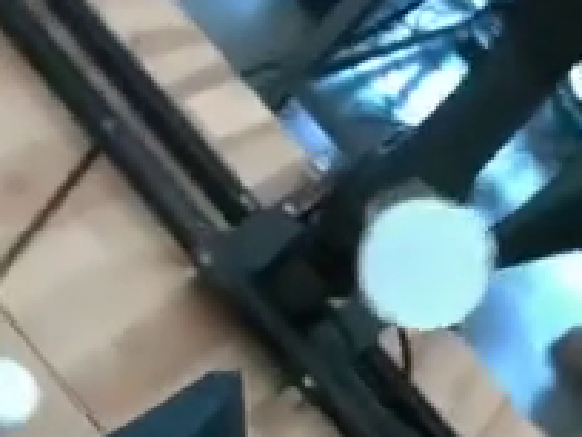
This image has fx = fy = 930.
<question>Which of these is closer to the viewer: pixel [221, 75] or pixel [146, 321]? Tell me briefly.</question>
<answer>Pixel [146, 321] is nearer.</answer>
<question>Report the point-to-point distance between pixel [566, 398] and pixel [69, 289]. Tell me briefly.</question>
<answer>About 195.0 centimetres apart.</answer>
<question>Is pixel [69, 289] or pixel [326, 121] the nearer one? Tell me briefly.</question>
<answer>Pixel [69, 289] is nearer.</answer>
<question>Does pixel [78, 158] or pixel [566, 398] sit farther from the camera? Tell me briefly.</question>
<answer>Pixel [566, 398], I'd say.</answer>
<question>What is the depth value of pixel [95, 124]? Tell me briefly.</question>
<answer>It's 65.4 centimetres away.</answer>
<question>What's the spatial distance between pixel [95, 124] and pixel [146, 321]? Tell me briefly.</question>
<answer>roughly 15.0 centimetres</answer>
